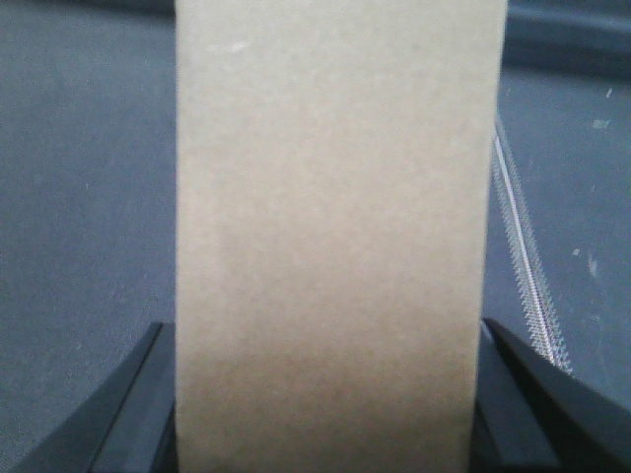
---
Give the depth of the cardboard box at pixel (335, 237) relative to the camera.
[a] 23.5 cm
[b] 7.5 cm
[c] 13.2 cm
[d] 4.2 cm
b
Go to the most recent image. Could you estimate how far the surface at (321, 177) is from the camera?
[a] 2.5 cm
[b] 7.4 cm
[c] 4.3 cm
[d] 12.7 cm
b
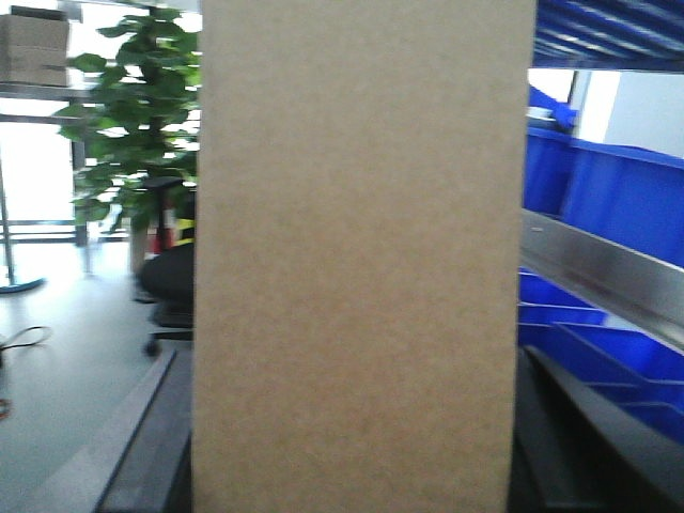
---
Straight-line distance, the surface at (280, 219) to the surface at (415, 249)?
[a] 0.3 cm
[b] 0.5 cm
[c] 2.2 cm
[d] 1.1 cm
c
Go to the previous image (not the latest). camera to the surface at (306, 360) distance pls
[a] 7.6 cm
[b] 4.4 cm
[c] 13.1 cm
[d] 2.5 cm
a
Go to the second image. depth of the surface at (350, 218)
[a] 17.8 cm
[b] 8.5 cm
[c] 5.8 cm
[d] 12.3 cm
b
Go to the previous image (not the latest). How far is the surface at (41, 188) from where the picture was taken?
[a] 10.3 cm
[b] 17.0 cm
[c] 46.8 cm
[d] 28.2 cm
c
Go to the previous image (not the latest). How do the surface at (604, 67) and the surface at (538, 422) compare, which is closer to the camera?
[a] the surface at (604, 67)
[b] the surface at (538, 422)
b
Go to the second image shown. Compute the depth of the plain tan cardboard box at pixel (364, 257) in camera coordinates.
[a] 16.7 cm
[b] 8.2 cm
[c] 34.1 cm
b
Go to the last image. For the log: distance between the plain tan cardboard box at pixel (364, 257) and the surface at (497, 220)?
2.1 cm.
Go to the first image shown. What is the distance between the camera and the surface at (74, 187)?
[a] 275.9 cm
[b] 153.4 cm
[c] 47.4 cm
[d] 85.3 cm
c
